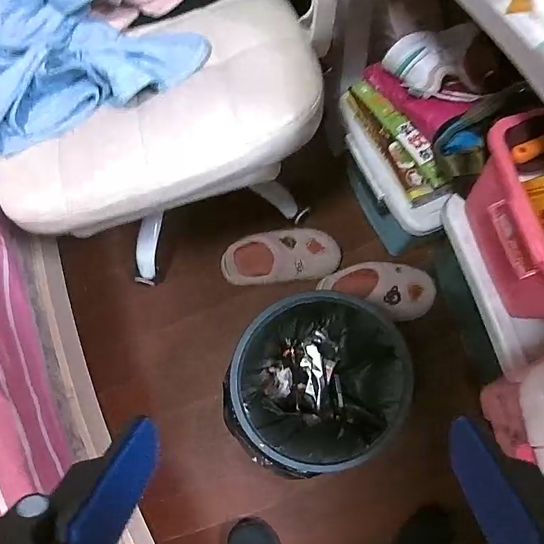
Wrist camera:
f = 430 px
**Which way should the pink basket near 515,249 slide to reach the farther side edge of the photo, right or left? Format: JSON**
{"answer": "left"}

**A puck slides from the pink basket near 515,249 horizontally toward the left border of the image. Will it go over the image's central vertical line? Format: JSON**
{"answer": "yes"}

